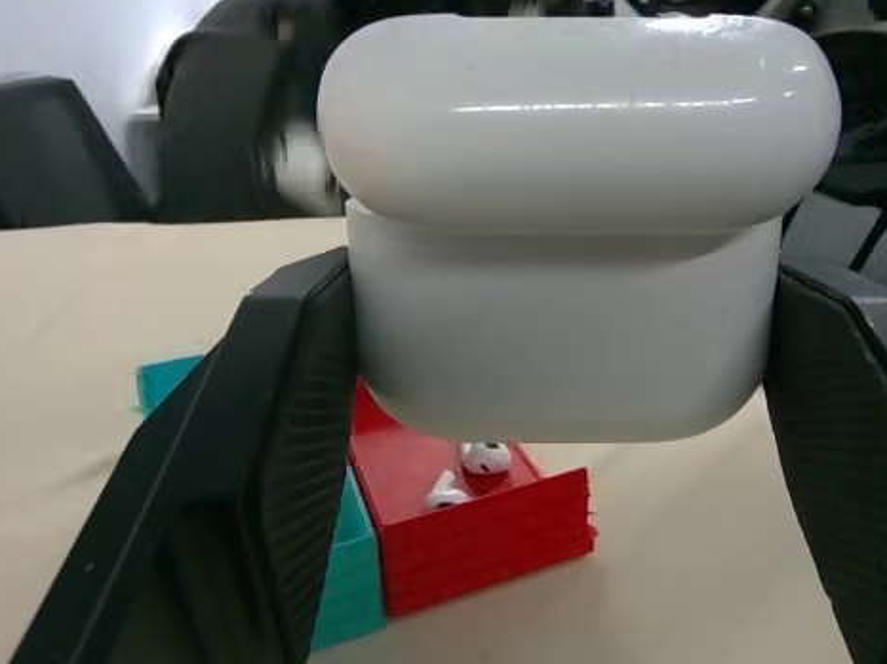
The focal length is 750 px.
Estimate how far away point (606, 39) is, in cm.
7.9
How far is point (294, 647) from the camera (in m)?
0.068
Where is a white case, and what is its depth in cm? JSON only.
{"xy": [566, 223], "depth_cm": 7.9}
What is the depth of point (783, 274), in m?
0.090
